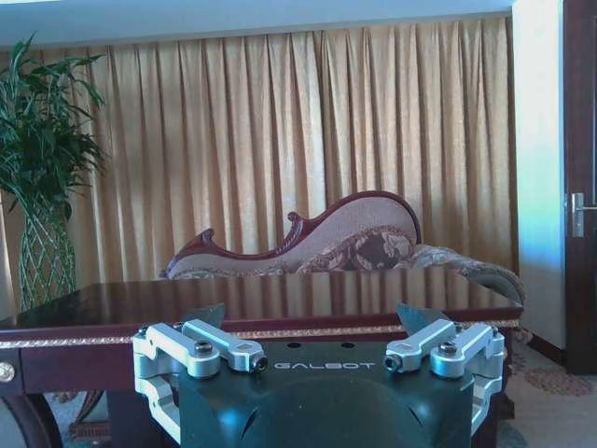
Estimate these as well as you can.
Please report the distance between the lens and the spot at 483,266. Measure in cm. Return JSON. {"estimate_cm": 150.5}
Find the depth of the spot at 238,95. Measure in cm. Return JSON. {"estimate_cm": 285.4}
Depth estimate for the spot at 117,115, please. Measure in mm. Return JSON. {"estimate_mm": 2880}
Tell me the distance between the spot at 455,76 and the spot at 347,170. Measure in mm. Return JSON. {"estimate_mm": 1110}
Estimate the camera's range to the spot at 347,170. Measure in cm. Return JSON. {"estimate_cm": 289.8}
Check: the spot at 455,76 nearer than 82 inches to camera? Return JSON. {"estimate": false}
